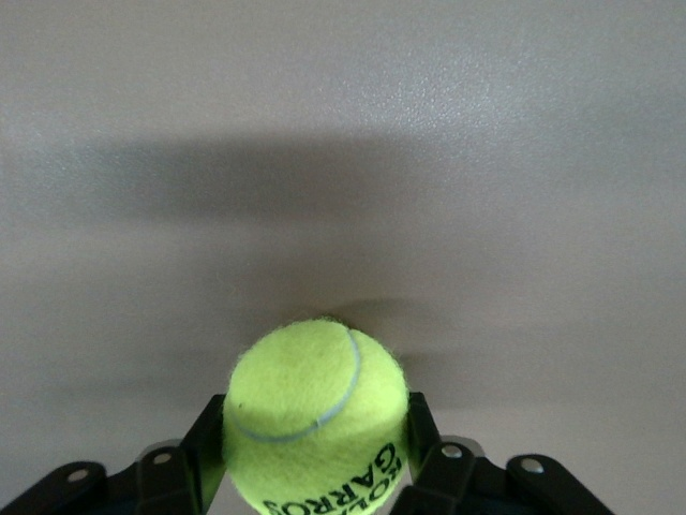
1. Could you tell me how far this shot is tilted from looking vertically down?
15 deg
